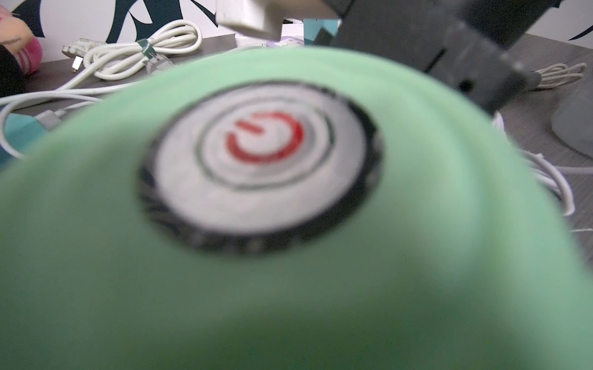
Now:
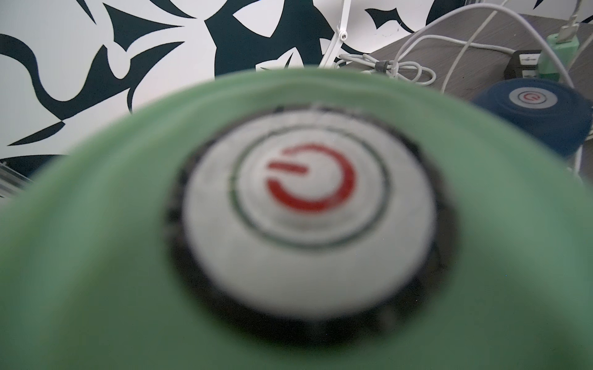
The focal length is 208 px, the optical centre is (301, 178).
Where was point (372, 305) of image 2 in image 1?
moved
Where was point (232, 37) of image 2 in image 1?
out of view
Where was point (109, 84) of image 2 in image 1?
out of view
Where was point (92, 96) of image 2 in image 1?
out of view
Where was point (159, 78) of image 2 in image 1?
out of view
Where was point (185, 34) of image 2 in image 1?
out of view
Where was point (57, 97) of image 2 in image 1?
out of view
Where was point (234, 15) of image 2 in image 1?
out of view
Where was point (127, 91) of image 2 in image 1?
out of view
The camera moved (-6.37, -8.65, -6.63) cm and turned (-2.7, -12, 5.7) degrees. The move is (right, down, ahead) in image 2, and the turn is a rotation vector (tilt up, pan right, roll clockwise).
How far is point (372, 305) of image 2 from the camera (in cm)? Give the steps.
Match in image 1: it moved, so can't triangulate
Depth ~ 6.6 cm
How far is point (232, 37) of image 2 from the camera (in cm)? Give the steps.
Match in image 1: out of view, so can't triangulate
Depth ~ 44.5 cm
